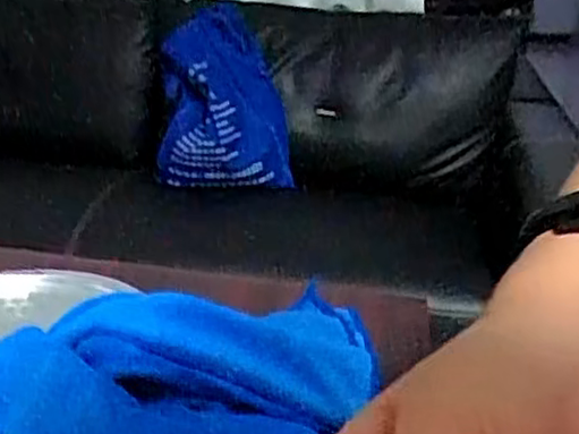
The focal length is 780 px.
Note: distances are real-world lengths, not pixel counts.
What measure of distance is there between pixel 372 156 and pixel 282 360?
1576 millimetres

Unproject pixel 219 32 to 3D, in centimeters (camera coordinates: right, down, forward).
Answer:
(-14.4, -37.8, 158.7)

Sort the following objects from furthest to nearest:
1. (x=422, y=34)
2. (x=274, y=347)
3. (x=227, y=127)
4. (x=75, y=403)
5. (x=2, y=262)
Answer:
(x=422, y=34), (x=227, y=127), (x=2, y=262), (x=274, y=347), (x=75, y=403)

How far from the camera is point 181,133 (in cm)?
155.9

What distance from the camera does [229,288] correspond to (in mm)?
612

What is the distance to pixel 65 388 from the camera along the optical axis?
1.150ft

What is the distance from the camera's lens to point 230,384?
37.3cm

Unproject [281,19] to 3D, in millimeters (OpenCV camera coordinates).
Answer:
(-18, -434, 1714)

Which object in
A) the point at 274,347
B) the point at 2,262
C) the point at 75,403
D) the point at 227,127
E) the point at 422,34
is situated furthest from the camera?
the point at 422,34

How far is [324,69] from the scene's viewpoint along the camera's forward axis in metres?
1.76

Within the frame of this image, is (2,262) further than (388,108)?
No

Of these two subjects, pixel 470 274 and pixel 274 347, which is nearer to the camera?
pixel 274 347

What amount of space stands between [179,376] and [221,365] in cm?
2.3

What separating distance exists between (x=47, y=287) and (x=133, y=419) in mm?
245

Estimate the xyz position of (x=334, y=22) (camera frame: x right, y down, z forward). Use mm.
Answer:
(101, -435, 1742)

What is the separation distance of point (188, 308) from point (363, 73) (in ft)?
4.97

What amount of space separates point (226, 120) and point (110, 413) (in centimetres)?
129.6

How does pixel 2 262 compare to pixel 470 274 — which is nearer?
pixel 2 262

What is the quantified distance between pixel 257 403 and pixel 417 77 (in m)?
1.61

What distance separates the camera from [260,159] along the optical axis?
1.63m

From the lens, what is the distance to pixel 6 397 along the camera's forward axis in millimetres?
358

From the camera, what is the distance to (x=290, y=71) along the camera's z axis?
5.617 ft

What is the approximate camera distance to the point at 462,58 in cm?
197.2
